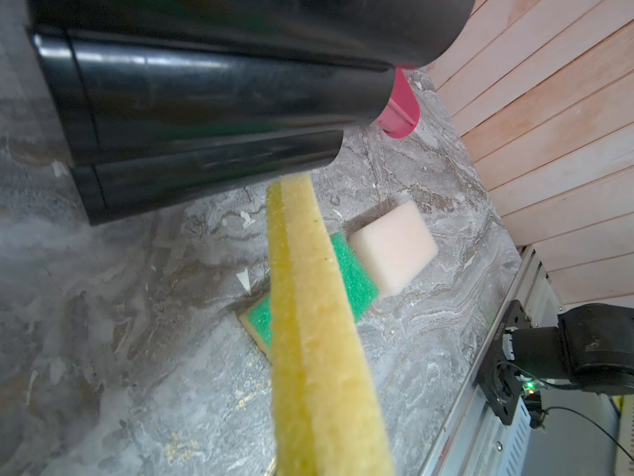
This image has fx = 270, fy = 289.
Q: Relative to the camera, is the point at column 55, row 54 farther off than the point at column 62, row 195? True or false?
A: False.
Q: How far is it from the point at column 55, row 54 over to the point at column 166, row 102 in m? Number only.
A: 0.029
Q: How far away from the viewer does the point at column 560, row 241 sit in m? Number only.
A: 0.554
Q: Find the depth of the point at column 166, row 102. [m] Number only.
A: 0.098
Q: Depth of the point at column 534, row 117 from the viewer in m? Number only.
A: 0.522
